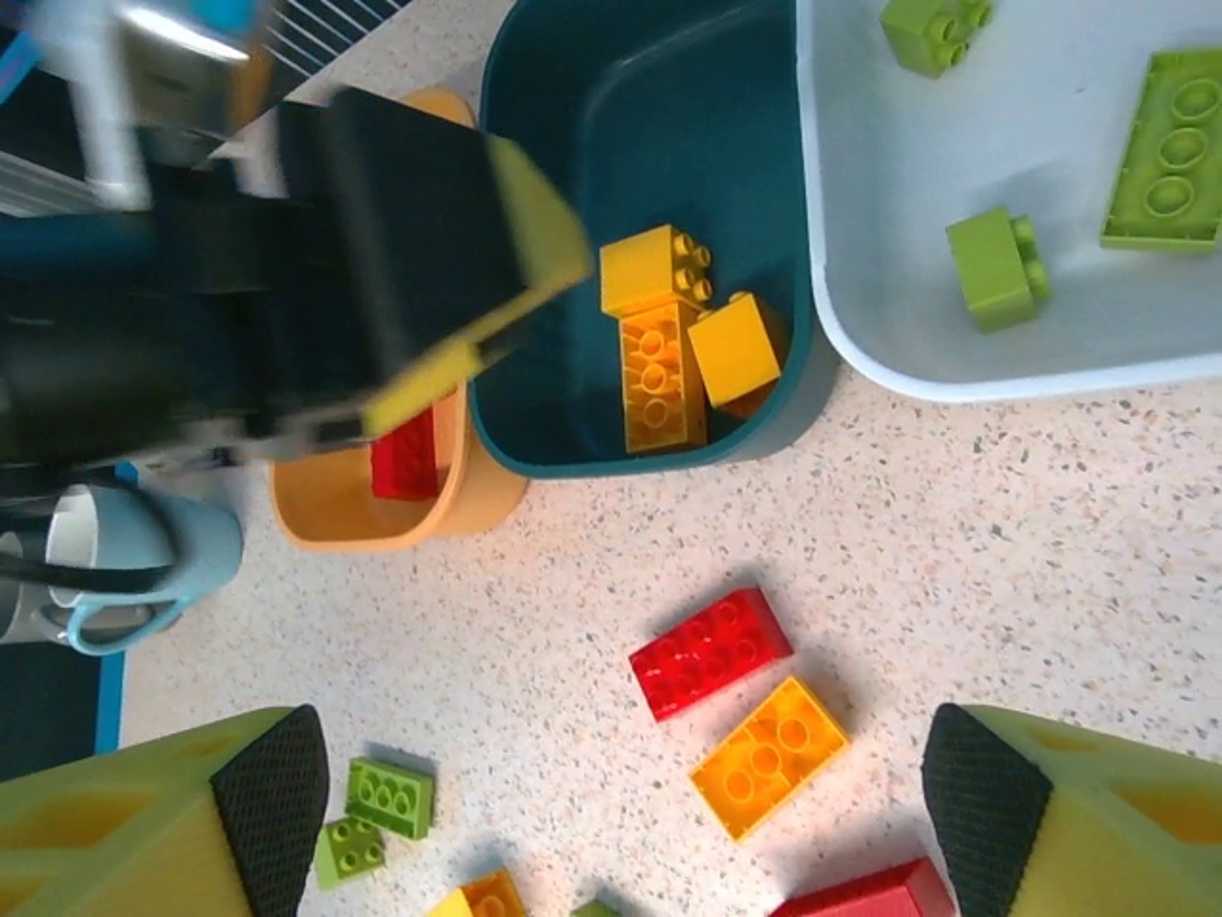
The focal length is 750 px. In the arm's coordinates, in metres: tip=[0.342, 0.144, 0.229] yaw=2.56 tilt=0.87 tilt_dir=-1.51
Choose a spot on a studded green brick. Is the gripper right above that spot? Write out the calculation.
Studded green brick: at (350, 851)
Where the gripper would land: (973, 657)
Offset right in the image ≈ -0.328 m
Offset up in the image ≈ -0.113 m
Image right, in the arm's axes = (cos(yaw), sin(yaw)) = (cos(2.56), sin(2.56)) = (-0.836, 0.549)
Image up, in the arm's axes = (-sin(yaw), cos(yaw)) = (-0.549, -0.836)
Move = offset right × image right + offset up × image up = -0.328 × (-0.836, 0.549) + (-0.113) × (-0.549, -0.836) = (0.336, -0.086) m
Goal = tip + move = (0.342, 0.144) + (0.336, -0.086) = (0.678, 0.058) m
Distance to move = √(0.336² + (-0.086)²) = 0.347 m
Lined up (within 0.02 m)? 0.347 ≥ 0.02, so no
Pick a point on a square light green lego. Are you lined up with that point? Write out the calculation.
Square light green lego: at (1003, 276)
Where the gripper would land: (973, 657)
Offset right in the image ≈ 0.028 m
Offset up in the image ≈ 0.125 m
Image right, in the arm's axes = (cos(yaw), sin(yaw)) = (cos(2.56), sin(2.56)) = (-0.836, 0.549)
Image up, in the arm's axes = (-sin(yaw), cos(yaw)) = (-0.549, -0.836)
Move = offset right × image right + offset up × image up = 0.028 × (-0.836, 0.549) + 0.125 × (-0.549, -0.836) = (-0.092, -0.089) m
Goal = tip + move = (0.342, 0.144) + (-0.092, -0.089) = (0.250, 0.055) m
Distance to move = √((-0.092)² + (-0.089)²) = 0.128 m
Lined up (within 0.02 m)? 0.128 ≥ 0.02, so no
